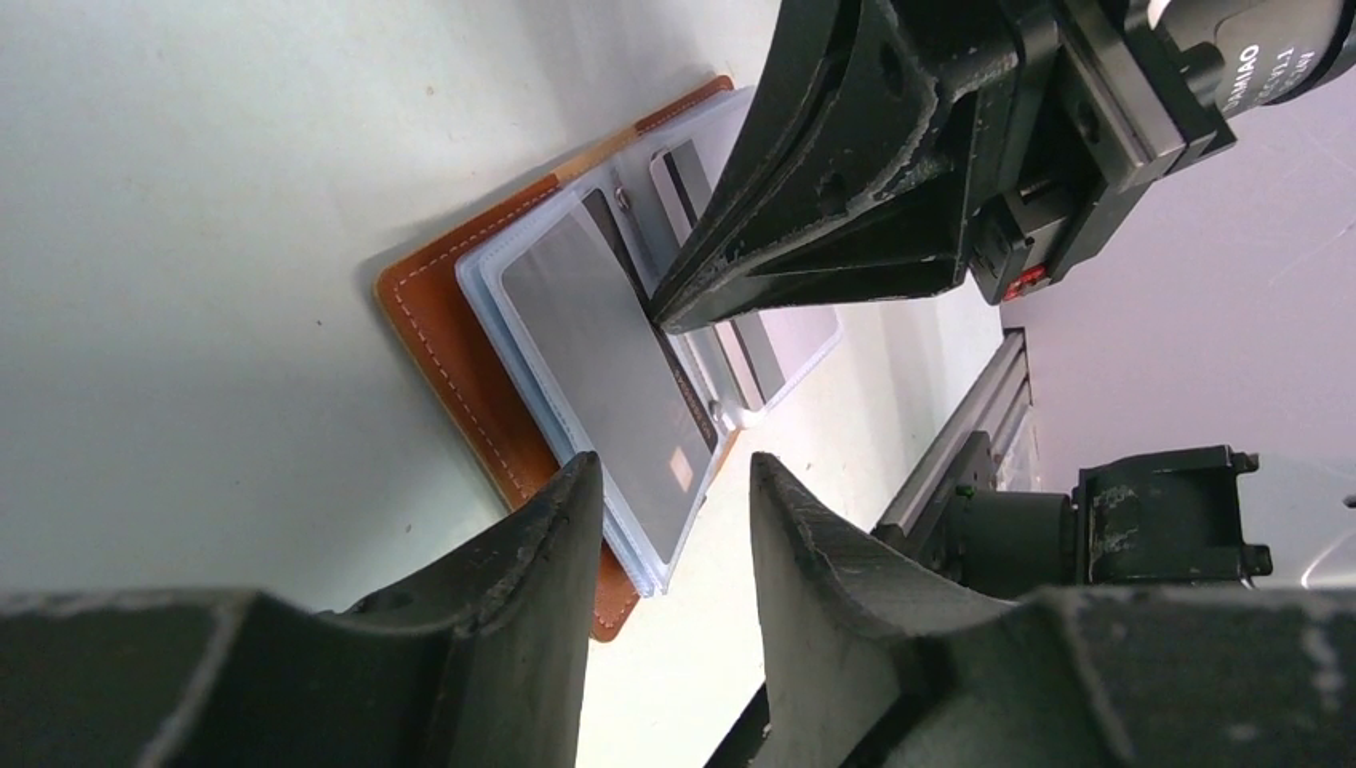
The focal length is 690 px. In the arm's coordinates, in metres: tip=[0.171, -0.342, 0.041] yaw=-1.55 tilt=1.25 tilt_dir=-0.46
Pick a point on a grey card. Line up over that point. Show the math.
Grey card: pixel (608, 351)
Spot straight below the gripper: (557, 469)
Gap right in the image ≈ 0.004 m
Gap up in the image ≈ 0.028 m
Image right, in the arm's axes = (cos(yaw), sin(yaw)) = (cos(-1.55), sin(-1.55)) = (0.021, -1.000)
Image up, in the arm's axes = (-sin(yaw), cos(yaw)) = (1.000, 0.021)
Move = gap right · image right + gap up · image up = 0.004 · (0.021, -1.000) + 0.028 · (1.000, 0.021) = (0.028, -0.003) m
Goal = tip + move = (0.171, -0.342) + (0.028, -0.003) = (0.199, -0.345) m
Length of the move = √(0.028² + (-0.003)²) = 0.028 m
Already lined up (within 0.02 m)? 0.028 ≥ 0.02, so no
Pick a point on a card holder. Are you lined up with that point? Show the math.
Card holder: pixel (437, 341)
Spot straight below the gripper: (557, 469)
Gap right in the image ≈ -0.038 m
Gap up in the image ≈ 0.026 m
Image right, in the arm's axes = (cos(yaw), sin(yaw)) = (cos(-1.55), sin(-1.55)) = (0.021, -1.000)
Image up, in the arm's axes = (-sin(yaw), cos(yaw)) = (1.000, 0.021)
Move = gap right · image right + gap up · image up = -0.038 · (0.021, -1.000) + 0.026 · (1.000, 0.021) = (0.025, 0.039) m
Goal = tip + move = (0.171, -0.342) + (0.025, 0.039) = (0.196, -0.303) m
Length of the move = √(0.025² + 0.039²) = 0.046 m
Lined up (within 0.02 m)? 0.046 ≥ 0.02, so no
